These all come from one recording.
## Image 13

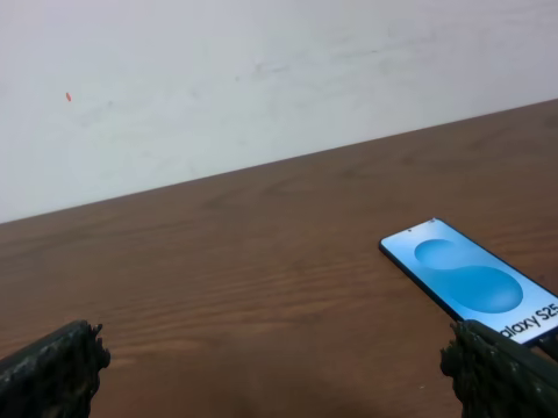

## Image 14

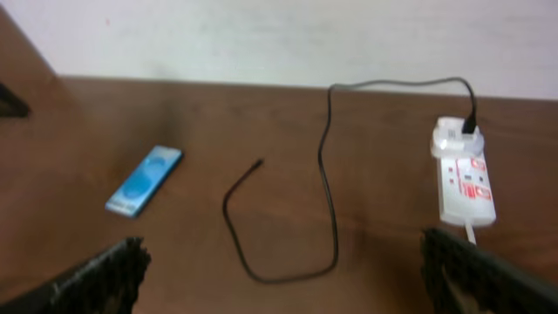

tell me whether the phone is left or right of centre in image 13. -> right
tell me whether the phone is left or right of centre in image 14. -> left
